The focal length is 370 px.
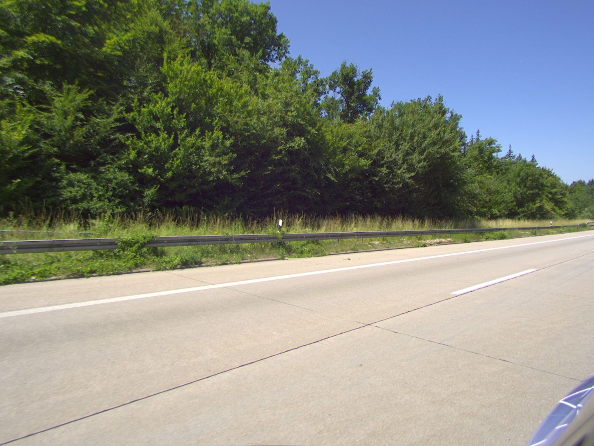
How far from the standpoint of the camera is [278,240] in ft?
48.2

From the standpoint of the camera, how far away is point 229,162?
18742 millimetres

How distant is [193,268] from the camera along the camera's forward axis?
10714 mm

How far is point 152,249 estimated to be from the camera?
11035 millimetres

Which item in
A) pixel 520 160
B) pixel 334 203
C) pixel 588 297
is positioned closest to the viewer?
pixel 588 297

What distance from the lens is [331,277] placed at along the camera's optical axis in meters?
9.42

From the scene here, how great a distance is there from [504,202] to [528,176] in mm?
8753

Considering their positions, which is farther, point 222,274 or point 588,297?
point 222,274

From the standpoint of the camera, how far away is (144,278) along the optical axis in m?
8.77

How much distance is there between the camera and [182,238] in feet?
38.7

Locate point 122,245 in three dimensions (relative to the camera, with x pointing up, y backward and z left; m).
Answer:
(-0.64, -10.32, 5.01)

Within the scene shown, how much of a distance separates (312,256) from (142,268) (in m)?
6.68

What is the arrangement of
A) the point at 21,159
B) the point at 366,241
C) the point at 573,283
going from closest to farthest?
the point at 573,283
the point at 21,159
the point at 366,241

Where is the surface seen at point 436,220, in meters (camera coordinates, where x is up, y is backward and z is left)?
(0.22, -32.00, -11.73)

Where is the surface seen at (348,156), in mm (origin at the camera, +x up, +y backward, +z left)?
(4119, -23978, -3299)

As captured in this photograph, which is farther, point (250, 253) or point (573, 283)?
point (250, 253)

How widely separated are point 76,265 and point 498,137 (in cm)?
7583

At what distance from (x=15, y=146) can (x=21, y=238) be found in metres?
3.62

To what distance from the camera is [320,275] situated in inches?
377

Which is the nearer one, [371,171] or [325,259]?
[325,259]

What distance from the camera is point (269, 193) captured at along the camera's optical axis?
1952cm

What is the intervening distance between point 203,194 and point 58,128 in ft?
23.9

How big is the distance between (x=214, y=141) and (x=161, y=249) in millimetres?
7405
